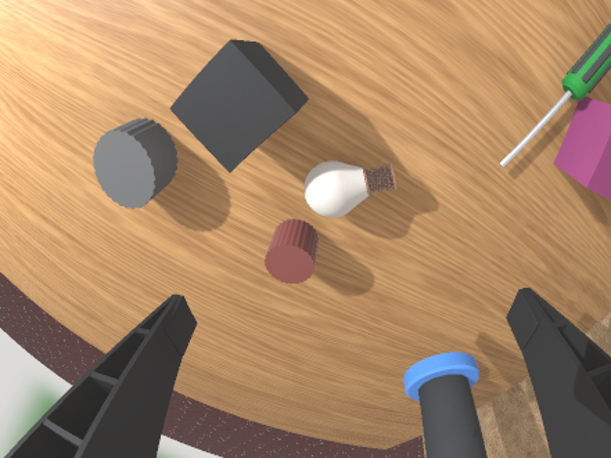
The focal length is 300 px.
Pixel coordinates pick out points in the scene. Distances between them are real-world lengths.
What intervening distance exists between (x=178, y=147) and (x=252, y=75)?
98mm

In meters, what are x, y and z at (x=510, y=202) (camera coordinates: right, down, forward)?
(0.147, -0.018, 0.181)

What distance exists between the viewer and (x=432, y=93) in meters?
0.15

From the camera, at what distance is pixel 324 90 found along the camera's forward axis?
161 mm

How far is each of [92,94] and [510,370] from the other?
1.750 ft

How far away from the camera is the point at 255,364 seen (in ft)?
1.07

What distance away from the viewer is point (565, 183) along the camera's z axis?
0.16 m

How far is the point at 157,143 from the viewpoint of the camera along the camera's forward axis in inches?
6.81

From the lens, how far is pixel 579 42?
0.11 meters

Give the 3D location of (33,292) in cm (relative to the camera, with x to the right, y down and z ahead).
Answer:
(-45.1, 10.6, 34.9)

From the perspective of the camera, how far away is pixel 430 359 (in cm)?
28.4

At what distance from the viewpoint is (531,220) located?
186mm

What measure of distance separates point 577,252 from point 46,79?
0.50 m

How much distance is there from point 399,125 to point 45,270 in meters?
0.46

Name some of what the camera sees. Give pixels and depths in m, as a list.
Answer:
- cap (293, 252): 0.188 m
- cube (237, 101): 0.127 m
- bulb (344, 186): 0.161 m
- screwdriver (585, 74): 0.107 m
